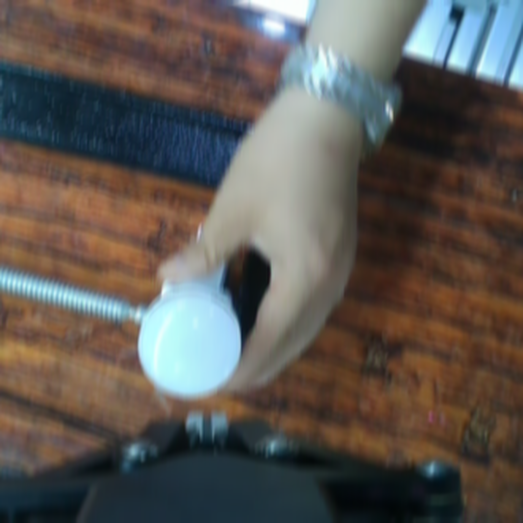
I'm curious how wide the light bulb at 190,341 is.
About 4.8 cm.
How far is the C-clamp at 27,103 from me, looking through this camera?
About 42.6 cm.
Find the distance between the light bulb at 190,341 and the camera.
About 33.2 cm.
